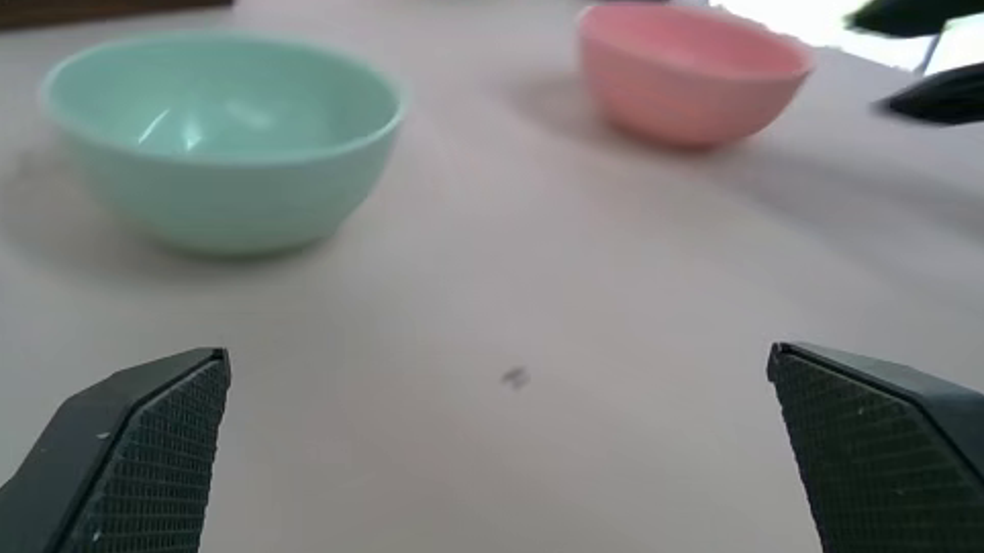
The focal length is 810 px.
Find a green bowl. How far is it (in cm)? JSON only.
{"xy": [223, 139], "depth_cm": 36.6}
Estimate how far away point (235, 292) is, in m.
0.293
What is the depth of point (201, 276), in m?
0.299
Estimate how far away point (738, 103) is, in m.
0.423
